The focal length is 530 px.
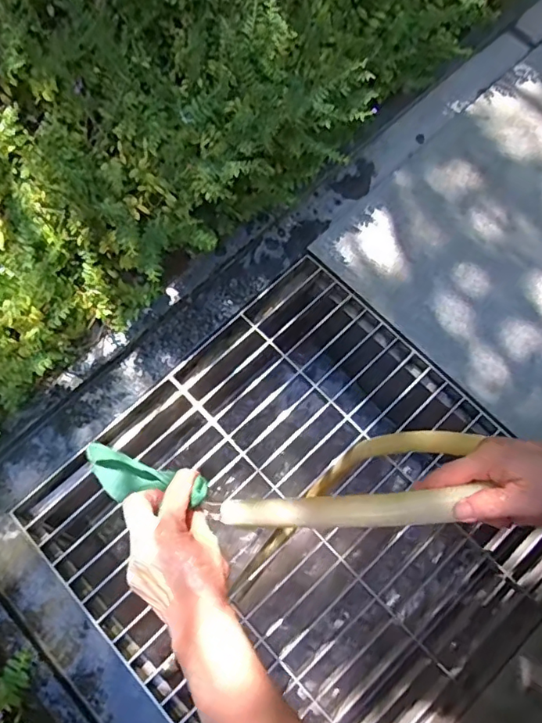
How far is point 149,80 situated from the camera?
757mm

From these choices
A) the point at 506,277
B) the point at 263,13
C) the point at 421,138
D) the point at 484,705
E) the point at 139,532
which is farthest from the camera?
the point at 421,138

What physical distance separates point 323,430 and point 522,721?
20.00 inches

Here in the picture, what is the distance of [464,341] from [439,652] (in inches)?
16.94

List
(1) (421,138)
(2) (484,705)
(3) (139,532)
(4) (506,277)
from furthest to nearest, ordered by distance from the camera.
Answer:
(1) (421,138) > (4) (506,277) > (2) (484,705) > (3) (139,532)

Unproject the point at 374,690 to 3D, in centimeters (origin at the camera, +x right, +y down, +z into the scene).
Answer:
(13.2, 42.2, 66.8)

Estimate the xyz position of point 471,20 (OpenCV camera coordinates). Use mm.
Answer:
(323, -551, 888)

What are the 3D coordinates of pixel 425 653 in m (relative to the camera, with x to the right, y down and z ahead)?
(0.199, 0.376, 0.675)

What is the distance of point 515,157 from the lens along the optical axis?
2.946ft

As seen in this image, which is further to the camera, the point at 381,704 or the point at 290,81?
the point at 290,81

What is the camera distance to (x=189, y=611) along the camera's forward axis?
1.311 feet

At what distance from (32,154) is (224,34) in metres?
0.305

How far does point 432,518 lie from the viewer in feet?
1.370

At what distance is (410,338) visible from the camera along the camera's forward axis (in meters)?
0.800

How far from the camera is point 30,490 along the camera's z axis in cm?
73.7

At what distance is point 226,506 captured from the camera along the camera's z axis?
504 mm

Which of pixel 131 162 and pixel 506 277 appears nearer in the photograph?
pixel 131 162

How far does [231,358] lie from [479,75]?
700 millimetres

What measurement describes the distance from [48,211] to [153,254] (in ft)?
0.519

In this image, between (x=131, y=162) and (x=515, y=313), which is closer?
(x=131, y=162)

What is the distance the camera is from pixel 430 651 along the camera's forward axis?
680 millimetres

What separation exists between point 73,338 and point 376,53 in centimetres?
59.6

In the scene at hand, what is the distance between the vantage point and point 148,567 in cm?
41.7
